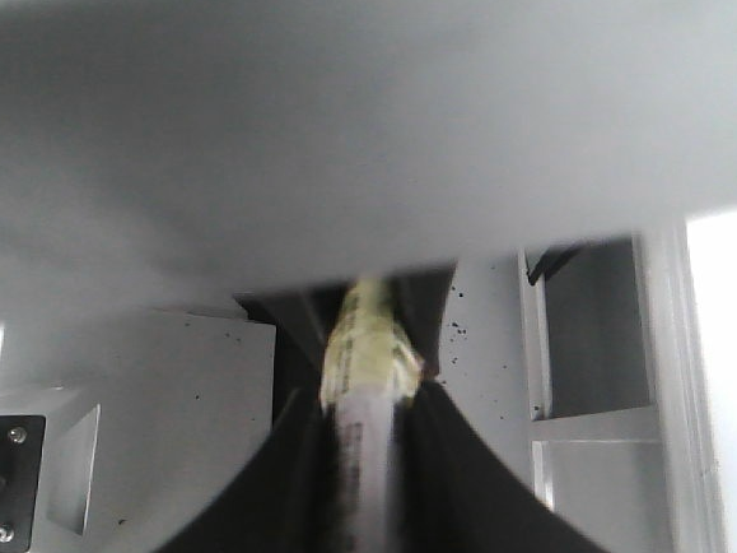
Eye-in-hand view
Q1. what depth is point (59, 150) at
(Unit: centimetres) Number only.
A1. 3.9

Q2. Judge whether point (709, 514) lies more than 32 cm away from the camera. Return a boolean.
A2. False

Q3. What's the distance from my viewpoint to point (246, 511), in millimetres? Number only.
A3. 75

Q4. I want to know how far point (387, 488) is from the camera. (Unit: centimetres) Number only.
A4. 8.6

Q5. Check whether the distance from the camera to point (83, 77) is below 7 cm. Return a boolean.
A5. True

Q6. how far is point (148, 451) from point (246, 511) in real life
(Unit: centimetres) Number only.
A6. 56.3

